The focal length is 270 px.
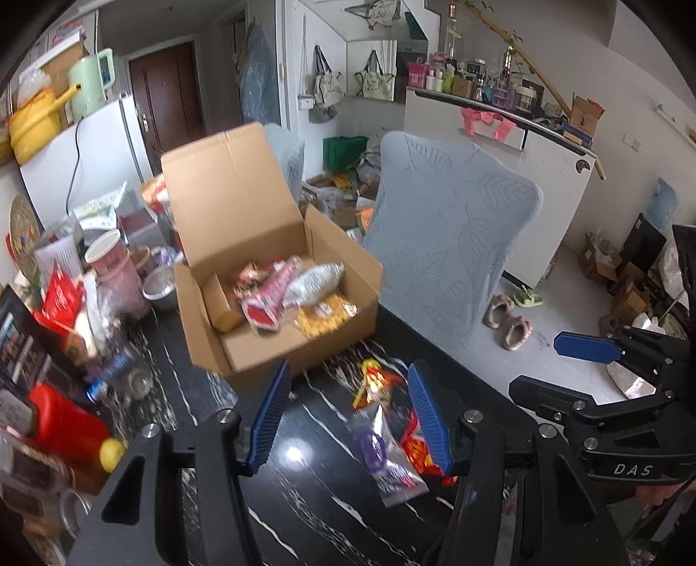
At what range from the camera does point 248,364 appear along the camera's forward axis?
0.378 m

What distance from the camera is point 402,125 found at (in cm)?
171.2

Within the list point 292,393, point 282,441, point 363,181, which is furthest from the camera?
point 363,181

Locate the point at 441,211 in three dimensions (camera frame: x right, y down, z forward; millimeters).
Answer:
(238, -209, 621)

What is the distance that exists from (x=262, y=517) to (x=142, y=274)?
0.501m

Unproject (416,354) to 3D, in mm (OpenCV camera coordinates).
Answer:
(107, 92, 397)

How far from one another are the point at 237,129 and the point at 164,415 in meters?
0.547

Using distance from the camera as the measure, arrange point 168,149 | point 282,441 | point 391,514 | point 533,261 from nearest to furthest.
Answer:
1. point 391,514
2. point 282,441
3. point 533,261
4. point 168,149

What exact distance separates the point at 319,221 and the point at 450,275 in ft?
1.234

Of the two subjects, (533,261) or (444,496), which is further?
(533,261)

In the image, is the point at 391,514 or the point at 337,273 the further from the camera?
the point at 337,273

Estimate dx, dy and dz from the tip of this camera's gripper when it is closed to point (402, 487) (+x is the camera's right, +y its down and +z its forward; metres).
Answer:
(0.063, 0.181, 0.108)

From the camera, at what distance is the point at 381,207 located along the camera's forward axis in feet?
2.344

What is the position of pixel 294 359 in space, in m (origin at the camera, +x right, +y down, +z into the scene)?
(-0.067, 0.082, 0.328)

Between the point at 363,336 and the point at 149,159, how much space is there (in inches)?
38.49

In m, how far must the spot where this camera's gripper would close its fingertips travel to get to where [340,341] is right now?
0.242

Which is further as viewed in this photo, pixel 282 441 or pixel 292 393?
pixel 292 393

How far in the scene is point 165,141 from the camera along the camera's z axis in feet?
8.098

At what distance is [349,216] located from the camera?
159.7cm

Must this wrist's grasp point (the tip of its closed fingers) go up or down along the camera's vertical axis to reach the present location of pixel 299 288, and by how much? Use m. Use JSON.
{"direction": "up", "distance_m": 0.045}

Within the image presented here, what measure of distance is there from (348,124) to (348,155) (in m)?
0.338

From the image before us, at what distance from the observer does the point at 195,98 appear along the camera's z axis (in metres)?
2.391

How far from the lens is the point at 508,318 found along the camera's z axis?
1.278 meters

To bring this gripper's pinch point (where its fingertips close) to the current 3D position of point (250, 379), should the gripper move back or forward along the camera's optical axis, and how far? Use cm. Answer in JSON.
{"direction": "forward", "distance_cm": 17.5}

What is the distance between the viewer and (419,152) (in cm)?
60.5

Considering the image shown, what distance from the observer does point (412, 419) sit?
0.980ft

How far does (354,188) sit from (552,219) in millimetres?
1443
